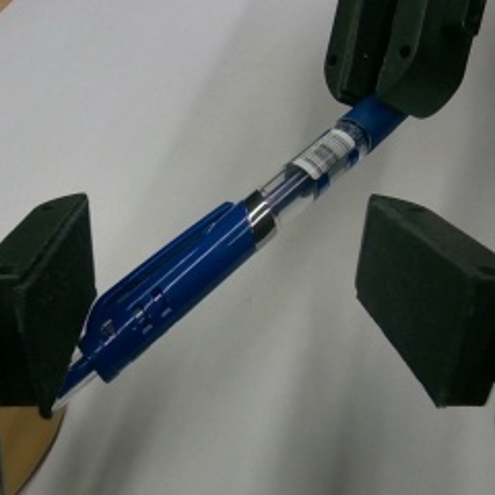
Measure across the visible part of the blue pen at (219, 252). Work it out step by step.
True size ~ 1.3 cm
Edges: (196, 226), (234, 269)
Size in pixels = sqrt((234 - 196)**2 + (269 - 226)**2) = 57 px
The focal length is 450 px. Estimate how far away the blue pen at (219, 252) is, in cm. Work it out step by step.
Depth = focal length * true size / size in pixels = 450 * 1.3 / 57 = 10.3 cm
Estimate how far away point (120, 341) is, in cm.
9.4
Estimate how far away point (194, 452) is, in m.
0.142
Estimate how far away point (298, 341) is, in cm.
15.4
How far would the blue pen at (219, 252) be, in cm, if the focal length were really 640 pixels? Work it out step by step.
Depth = focal length * true size / size in pixels = 640 * 1.3 / 57 = 14.6 cm
